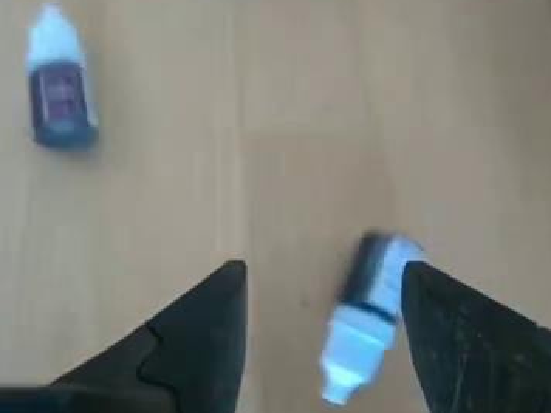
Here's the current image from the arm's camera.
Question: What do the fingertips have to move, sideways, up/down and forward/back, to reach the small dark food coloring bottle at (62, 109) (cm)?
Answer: 7.7 centimeters to the left, 3.0 centimeters up, 5.5 centimeters forward

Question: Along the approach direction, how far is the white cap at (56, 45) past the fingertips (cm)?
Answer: about 6.9 centimeters

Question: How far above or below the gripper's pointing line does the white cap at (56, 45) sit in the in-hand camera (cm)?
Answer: 4.7 centimeters up

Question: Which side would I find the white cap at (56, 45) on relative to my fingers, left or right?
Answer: left

